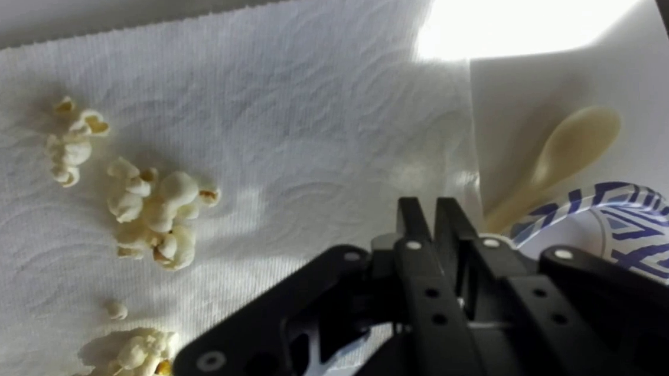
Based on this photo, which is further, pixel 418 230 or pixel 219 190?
pixel 219 190

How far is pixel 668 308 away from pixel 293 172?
14.2 centimetres

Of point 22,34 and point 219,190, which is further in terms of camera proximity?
point 219,190

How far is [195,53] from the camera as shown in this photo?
0.163m

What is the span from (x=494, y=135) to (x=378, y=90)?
0.222 feet

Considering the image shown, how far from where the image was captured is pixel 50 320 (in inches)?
7.99

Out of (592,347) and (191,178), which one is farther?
(191,178)

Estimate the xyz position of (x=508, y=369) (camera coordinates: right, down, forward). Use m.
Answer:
(0.034, 0.035, 0.083)

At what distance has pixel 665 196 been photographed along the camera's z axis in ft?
0.874

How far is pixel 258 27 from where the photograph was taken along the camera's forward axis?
0.535 feet

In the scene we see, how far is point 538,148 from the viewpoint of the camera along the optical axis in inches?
8.79

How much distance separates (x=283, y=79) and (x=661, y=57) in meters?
0.193

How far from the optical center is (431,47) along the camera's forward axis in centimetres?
18.3

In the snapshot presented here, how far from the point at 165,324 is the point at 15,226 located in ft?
0.262

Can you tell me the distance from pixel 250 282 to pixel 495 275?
140 mm

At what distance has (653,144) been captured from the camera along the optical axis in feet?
0.794

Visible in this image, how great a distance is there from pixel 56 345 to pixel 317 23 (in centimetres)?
19.1

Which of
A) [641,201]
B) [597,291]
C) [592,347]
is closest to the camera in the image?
[592,347]

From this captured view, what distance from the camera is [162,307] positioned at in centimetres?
21.4

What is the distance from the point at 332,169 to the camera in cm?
20.0

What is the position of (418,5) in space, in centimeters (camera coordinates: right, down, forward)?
(3.4, -7.4, 17.3)

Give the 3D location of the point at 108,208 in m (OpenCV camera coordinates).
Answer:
(-0.094, 0.009, 0.183)

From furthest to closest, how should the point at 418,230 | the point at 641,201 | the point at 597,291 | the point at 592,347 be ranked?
the point at 641,201
the point at 418,230
the point at 597,291
the point at 592,347
